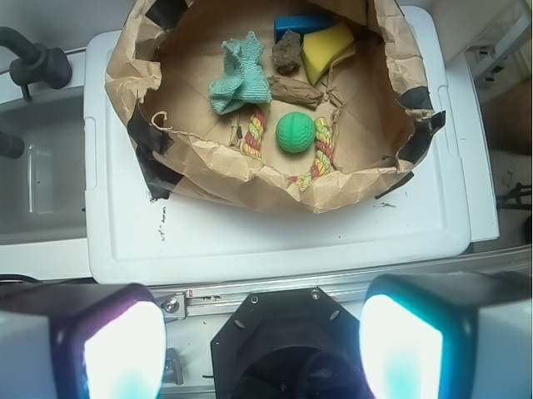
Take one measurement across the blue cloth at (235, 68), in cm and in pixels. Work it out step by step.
True span ≈ 6.2 cm
Edges: (231, 39), (241, 105)
Apparent span = √((241 - 231)² + (105 - 39)²) = 67 px
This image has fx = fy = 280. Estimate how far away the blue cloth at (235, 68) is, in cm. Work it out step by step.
Depth = focal length × true span / apparent span = 280 × 6.2 / 67 = 25.9 cm
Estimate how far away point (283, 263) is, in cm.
28.0
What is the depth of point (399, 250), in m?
0.279
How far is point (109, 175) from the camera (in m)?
0.291
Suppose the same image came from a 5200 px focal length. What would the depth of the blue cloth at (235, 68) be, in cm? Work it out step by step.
Depth = focal length × true span / apparent span = 5200 × 6.2 / 67 = 481.2 cm
